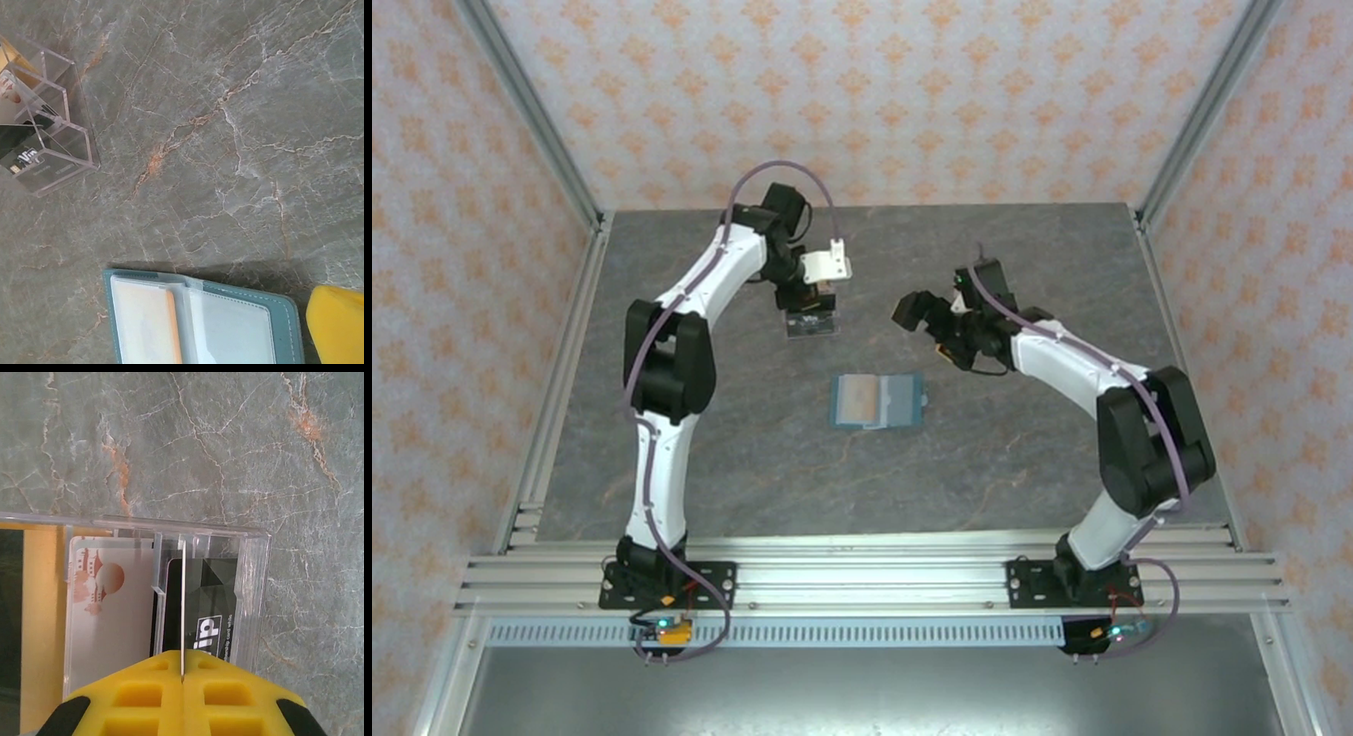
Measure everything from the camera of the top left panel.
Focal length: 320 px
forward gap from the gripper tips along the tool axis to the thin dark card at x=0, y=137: 16 cm
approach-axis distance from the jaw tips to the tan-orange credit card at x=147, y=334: 9 cm
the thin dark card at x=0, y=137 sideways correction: left 11 cm
